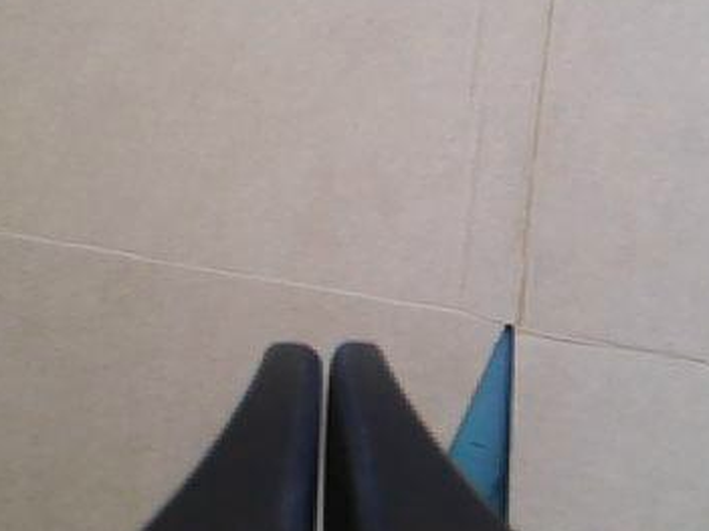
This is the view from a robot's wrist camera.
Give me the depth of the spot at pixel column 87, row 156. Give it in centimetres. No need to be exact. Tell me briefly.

From the lens, the spot at pixel column 87, row 156 is about 31 centimeters away.

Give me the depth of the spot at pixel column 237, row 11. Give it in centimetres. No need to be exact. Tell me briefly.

From the lens, the spot at pixel column 237, row 11 is about 31 centimeters away.

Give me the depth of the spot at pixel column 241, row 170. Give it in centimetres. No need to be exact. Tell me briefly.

From the lens, the spot at pixel column 241, row 170 is about 30 centimeters away.

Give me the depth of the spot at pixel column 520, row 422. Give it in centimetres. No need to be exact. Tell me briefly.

From the lens, the spot at pixel column 520, row 422 is about 29 centimeters away.

